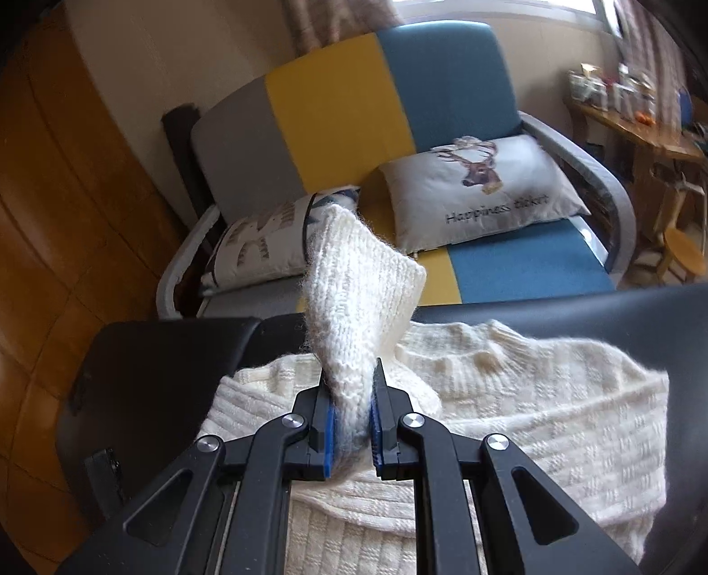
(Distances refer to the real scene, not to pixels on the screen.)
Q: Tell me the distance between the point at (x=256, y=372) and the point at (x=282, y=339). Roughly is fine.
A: 72mm
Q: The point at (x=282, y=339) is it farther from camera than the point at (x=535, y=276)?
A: Nope
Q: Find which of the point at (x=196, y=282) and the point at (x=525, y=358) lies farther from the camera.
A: The point at (x=196, y=282)
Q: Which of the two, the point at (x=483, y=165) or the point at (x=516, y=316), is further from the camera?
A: The point at (x=483, y=165)
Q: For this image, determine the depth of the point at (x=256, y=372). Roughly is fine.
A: 301mm
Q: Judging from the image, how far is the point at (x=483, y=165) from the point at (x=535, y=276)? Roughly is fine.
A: 304mm
